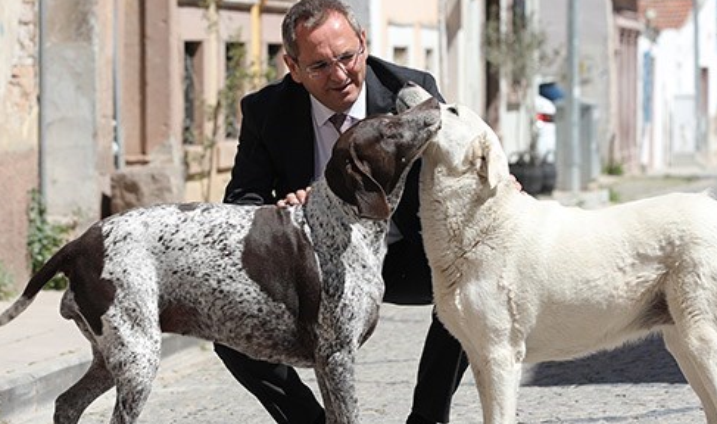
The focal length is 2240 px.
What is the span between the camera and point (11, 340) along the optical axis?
42.7ft

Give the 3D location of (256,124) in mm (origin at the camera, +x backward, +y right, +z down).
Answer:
(-8824, -399, -344)

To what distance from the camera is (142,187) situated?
1785 cm

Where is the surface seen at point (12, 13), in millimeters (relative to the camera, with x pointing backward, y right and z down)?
(-16859, -2590, -1482)

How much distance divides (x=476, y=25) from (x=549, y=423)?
90.9ft

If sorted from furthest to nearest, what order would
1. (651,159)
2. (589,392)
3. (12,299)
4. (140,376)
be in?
(651,159), (12,299), (589,392), (140,376)

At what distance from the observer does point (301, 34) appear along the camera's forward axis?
8337 millimetres

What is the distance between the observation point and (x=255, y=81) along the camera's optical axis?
22.8 m

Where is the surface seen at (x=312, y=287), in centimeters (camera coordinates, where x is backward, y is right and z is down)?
(-801, -16, 27)

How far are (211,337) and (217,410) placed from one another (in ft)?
9.78

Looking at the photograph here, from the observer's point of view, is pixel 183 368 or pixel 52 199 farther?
pixel 52 199

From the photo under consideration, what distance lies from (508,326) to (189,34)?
46.8 feet

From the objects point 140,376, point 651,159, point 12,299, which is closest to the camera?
point 140,376

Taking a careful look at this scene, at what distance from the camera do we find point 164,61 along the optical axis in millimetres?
21314

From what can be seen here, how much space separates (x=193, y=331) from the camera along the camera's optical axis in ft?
26.7

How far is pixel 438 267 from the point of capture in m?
8.17

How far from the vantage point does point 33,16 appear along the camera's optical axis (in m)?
17.3

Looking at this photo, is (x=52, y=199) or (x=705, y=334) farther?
(x=52, y=199)

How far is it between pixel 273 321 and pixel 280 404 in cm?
78

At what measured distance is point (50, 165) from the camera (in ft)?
57.1

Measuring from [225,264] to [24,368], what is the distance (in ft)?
12.6

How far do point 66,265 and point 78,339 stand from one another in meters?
5.27
